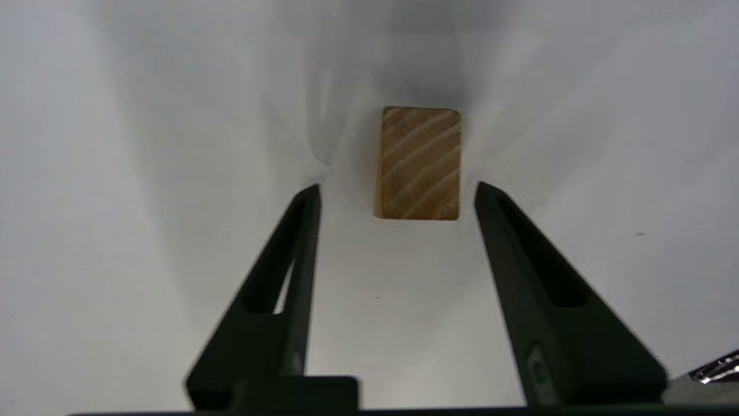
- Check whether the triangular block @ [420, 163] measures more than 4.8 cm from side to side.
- No.
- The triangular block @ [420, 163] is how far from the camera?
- About 0.114 m.
